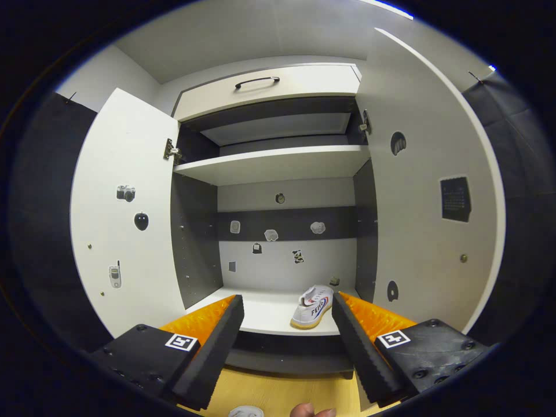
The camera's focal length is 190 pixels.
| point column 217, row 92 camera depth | 0.391 meters |
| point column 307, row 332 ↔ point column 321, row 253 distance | 0.335 meters |
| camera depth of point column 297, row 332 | 0.326 meters |
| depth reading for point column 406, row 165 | 0.200 meters |
